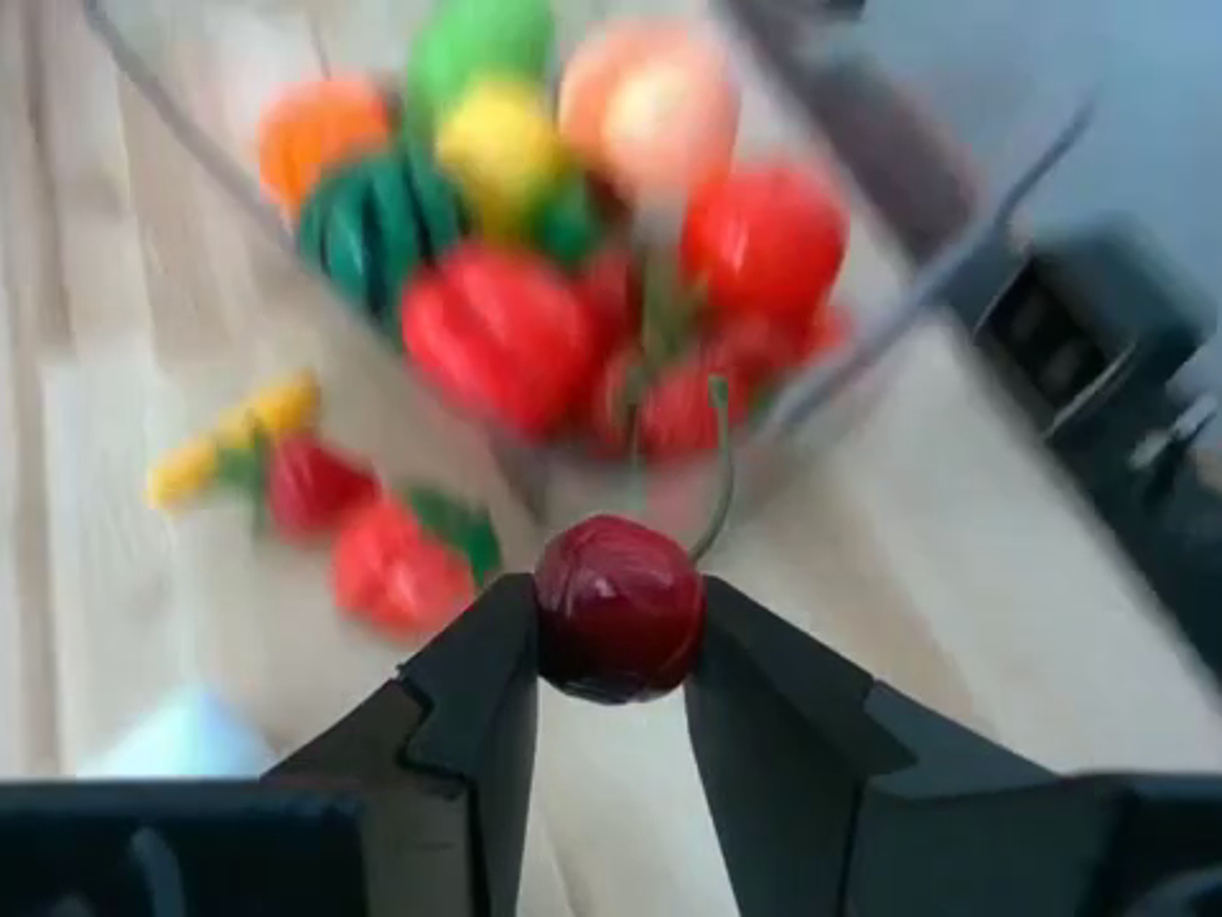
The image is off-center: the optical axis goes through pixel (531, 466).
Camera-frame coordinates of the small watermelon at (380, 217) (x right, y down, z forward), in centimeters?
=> -4.6, -7.6, 25.3
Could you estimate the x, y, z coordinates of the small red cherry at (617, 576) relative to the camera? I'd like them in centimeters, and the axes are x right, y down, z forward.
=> 1.0, 1.3, 9.4
